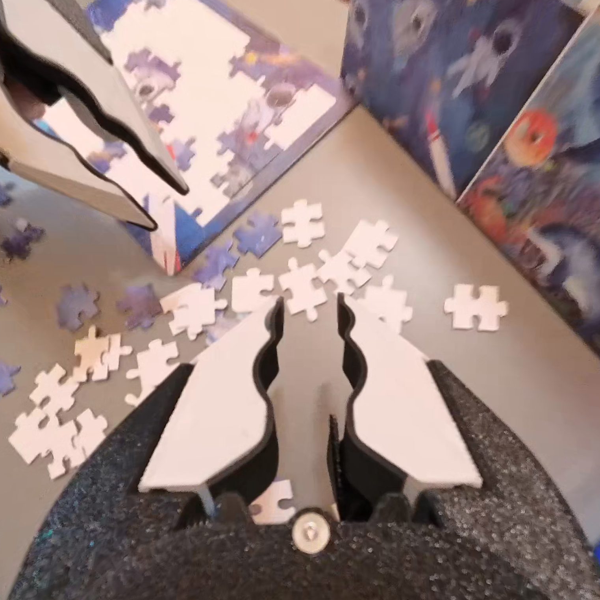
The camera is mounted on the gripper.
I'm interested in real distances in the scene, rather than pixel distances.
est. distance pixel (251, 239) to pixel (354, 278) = 9 centimetres
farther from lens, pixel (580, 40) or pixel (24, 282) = pixel (24, 282)
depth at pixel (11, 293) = 28 centimetres
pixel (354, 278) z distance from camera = 23 centimetres
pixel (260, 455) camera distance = 7 centimetres
